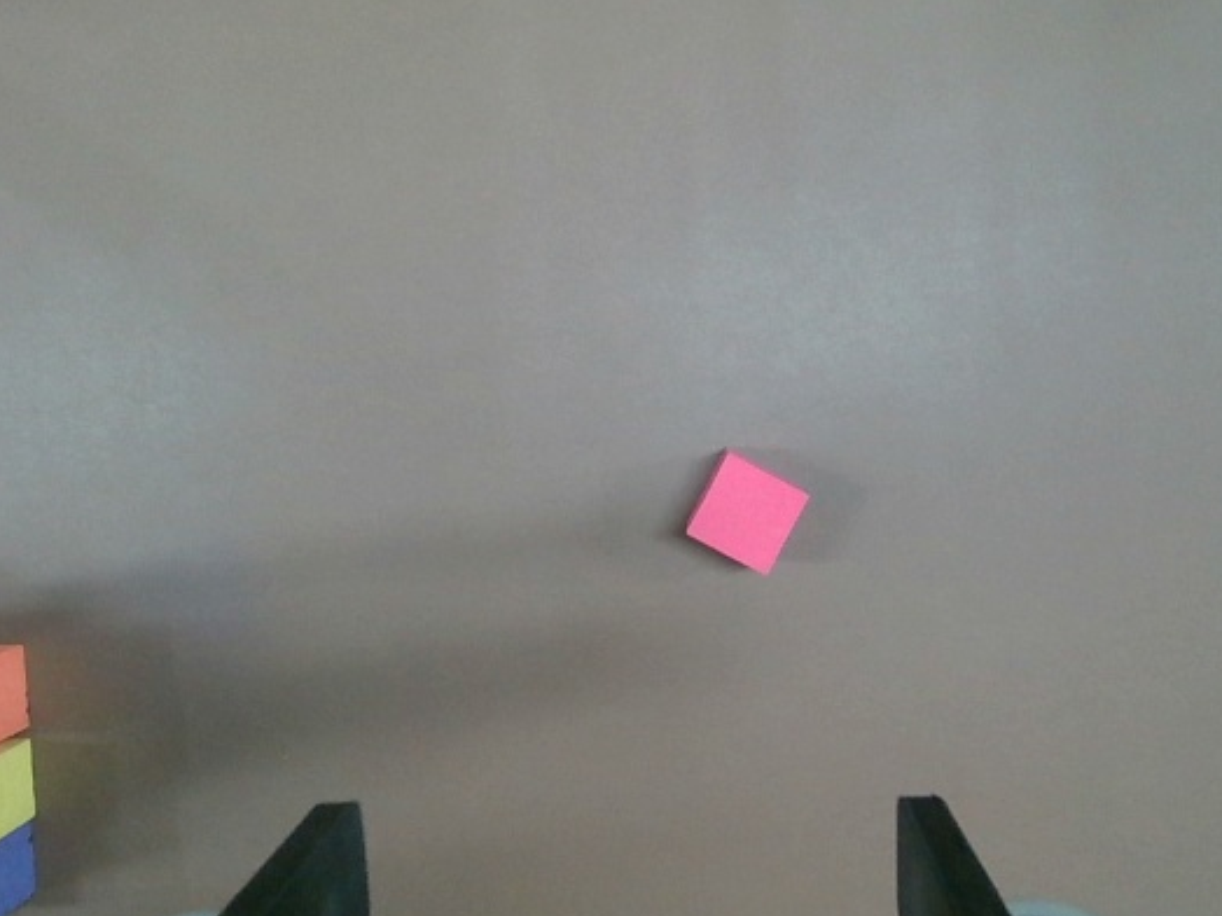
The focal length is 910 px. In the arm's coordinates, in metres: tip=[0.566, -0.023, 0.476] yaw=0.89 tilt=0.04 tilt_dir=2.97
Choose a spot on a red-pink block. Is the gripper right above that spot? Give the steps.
Red-pink block: pixel (746, 515)
Spot straight below the gripper: (683, 513)
Error right in the picture ≈ 0.042 m
Error up in the picture ≈ 0.004 m
Picture right, in the arm's axes = (cos(yaw), sin(yaw)) = (cos(0.89), sin(0.89)) = (0.629, 0.777)
Picture up, in the arm's axes = (-sin(yaw), cos(yaw)) = (-0.777, 0.629)
Move = error right × picture right + error up × picture up = 0.042 × (0.629, 0.777) + 0.004 × (-0.777, 0.629) = (0.023, 0.035) m
New position = tip + move = (0.566, -0.023) + (0.023, 0.035) = (0.589, 0.012) m
Distance to move = √(0.023² + 0.035²) = 0.042 m
Lined up (within 0.02 m)? 0.042 ≥ 0.02, so no
